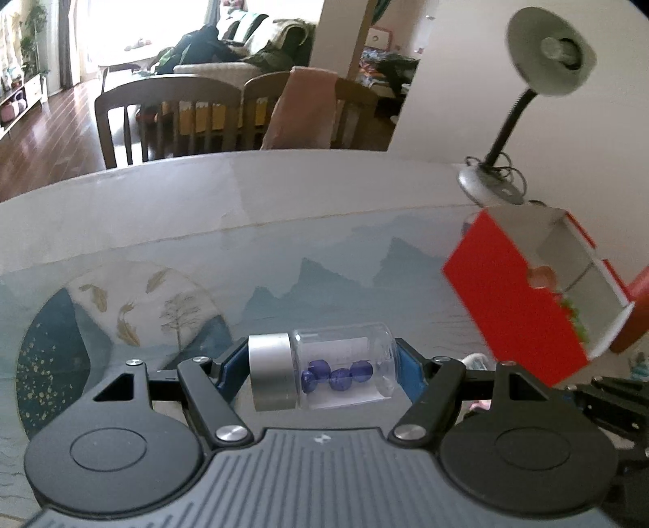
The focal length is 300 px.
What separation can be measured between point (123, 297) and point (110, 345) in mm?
52

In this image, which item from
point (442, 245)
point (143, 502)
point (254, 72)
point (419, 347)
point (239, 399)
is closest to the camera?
point (143, 502)

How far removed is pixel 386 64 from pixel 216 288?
3294 mm

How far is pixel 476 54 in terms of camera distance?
63.8 cm

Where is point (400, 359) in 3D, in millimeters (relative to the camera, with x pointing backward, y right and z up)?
(-123, 33, -38)

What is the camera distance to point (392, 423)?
0.753 ft

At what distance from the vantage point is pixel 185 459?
4.9 cm

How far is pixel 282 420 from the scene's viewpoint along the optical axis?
216mm

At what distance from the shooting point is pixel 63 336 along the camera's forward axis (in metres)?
0.204

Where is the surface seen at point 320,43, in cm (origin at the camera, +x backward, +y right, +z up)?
(-145.8, -1.0, 136.8)

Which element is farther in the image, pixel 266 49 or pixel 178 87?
pixel 266 49

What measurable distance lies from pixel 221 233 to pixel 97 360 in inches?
7.56

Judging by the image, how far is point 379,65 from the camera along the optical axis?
262.4cm

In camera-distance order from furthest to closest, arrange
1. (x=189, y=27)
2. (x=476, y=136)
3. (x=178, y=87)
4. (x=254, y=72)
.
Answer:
(x=189, y=27), (x=254, y=72), (x=476, y=136), (x=178, y=87)

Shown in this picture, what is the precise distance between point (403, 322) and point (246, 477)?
0.273 m

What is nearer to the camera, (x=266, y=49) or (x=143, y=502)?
(x=143, y=502)

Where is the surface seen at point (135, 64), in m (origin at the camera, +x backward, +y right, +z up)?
(-1.878, -1.687, 1.864)

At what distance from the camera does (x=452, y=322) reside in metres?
0.314

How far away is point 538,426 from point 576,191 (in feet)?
2.432

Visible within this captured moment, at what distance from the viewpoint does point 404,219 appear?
0.415 metres

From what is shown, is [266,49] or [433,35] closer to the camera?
[433,35]

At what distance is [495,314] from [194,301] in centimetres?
30.8

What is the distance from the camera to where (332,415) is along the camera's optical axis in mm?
226
